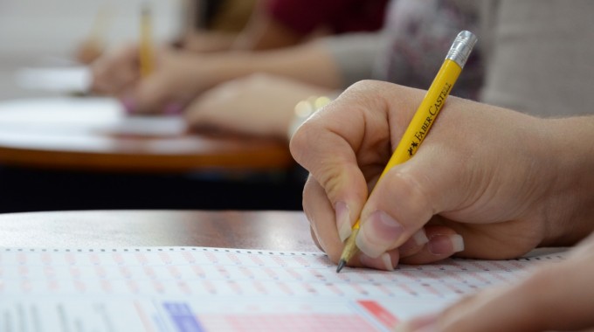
(1) is the camera less than 100 cm away from the yellow pencil at <422, 118>
Write 1 for yes and 0 for no.
Solution: 1
(2) distance the spot at <589, 79> and the yellow pencil at <422, 118>
In cm, please.
Solution: 32.4 cm
(3) camera to the spot at <533, 54> distance pls
In cm, please.
Solution: 102.8 cm
(4) Find the depth of the spot at <589, 79>. In cm, please.
Solution: 97.8 cm
(5) what is distance of the spot at <546, 58> to the camera
In cm, please.
Solution: 101.1 cm
